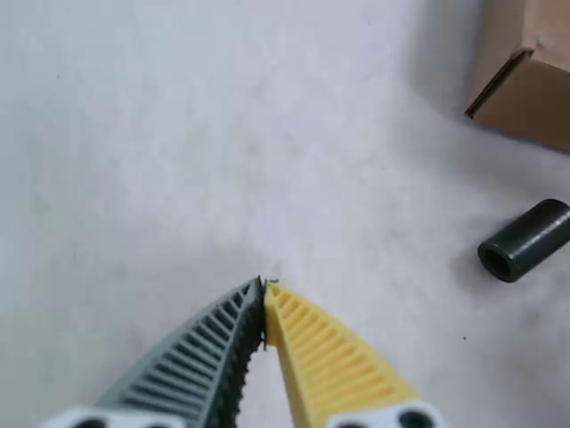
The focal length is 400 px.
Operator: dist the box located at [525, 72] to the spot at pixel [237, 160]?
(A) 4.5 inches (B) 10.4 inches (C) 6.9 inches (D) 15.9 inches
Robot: (A) 4.5 inches
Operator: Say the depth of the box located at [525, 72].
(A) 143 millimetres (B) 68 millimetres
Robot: (A) 143 millimetres
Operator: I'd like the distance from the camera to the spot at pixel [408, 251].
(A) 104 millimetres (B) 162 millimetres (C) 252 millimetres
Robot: (B) 162 millimetres
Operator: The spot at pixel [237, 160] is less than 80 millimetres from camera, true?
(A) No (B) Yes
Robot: (A) No
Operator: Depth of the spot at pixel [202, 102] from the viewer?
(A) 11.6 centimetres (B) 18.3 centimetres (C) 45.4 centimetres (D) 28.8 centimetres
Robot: (B) 18.3 centimetres
